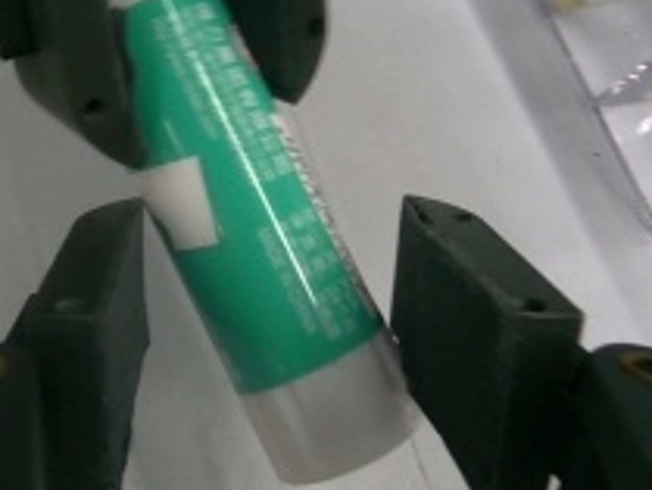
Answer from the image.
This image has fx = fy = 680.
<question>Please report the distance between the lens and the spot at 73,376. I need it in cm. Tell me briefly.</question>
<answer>The spot at 73,376 sits 6.8 centimeters from the camera.</answer>
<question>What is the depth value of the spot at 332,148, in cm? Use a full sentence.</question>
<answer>From the lens, the spot at 332,148 is about 17.4 centimeters away.</answer>
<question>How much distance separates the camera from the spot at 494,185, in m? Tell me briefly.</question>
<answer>The spot at 494,185 sits 0.189 meters from the camera.</answer>
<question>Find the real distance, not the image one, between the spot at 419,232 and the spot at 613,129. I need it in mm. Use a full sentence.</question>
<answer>The spot at 419,232 and the spot at 613,129 sit about 144 millimeters from each other.</answer>
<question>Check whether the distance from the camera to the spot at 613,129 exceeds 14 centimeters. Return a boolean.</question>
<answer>True</answer>
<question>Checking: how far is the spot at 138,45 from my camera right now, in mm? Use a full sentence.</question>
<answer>From where the picture was taken, the spot at 138,45 is about 92 millimeters away.</answer>
